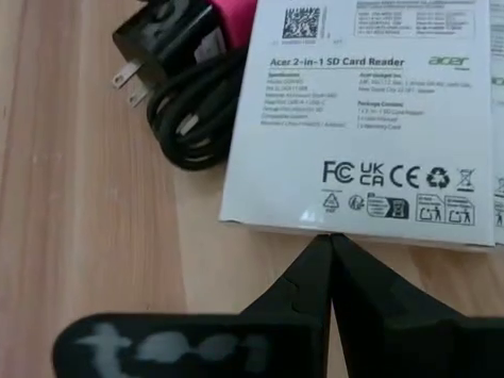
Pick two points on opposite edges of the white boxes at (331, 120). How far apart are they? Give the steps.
True size ≈ 8.3 cm
Opposite edges: (235, 120), (491, 120)
Apparent size = 491 - 235 = 256 px
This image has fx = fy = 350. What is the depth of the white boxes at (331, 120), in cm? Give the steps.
Depth = focal length * true size / apparent size = 350 * 8.3 / 256 = 11.3 cm
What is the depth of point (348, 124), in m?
0.112
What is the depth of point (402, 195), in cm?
10.4
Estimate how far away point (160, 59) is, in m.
0.140
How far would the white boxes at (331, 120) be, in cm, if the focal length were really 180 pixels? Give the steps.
Depth = focal length * true size / apparent size = 180 * 8.3 / 256 = 5.8 cm
